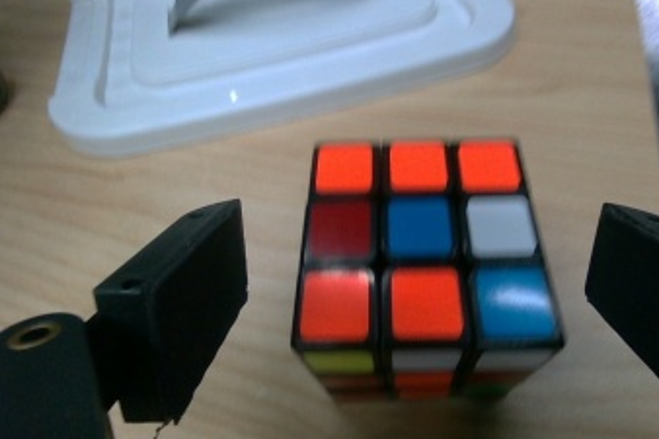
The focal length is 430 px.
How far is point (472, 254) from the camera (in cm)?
9.8
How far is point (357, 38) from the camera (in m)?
0.222
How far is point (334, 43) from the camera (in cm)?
22.0
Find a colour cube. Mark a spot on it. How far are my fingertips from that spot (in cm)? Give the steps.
Where the fingertips would meet: at (407, 229), depth ≈ 11.2 cm
Colour cube: at (427, 322), depth ≈ 9.0 cm
Ahead = object depth - fingertip depth = 9.0 - 11.2 = -2.2 cm
Right of the fingertips ≈ 0.3 cm
Down from the fingertips ≈ 1.9 cm
Total distance = √(ahead² + right² + down²) = √((-2.2)² + 0.3² + 1.9²) = 2.9 cm
